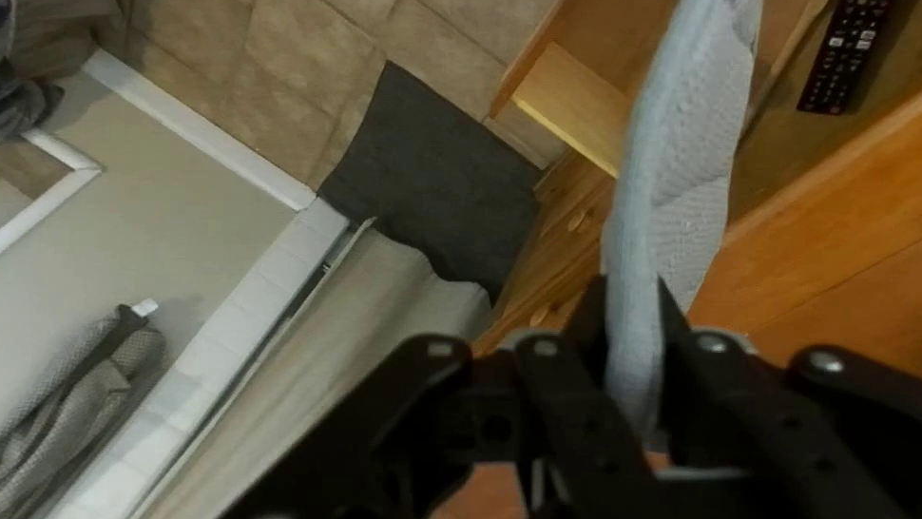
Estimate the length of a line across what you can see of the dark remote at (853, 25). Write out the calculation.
Physical span ≈ 4.3 cm
Endpoints: (832, 16), (877, 36)
Span in the image = √((877 - 832)² + (36 - 16)²) = 49 px
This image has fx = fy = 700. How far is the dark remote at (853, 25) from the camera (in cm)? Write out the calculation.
Depth = focal length · physical span / span in the image = 700 · 4.3 / 49 = 61.4 cm
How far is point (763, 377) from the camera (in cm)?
11.8
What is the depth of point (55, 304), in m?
1.636
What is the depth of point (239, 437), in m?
1.531
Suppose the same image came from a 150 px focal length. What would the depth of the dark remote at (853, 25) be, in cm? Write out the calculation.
Depth = focal length · physical span / span in the image = 150 · 4.3 / 49 = 13.2 cm
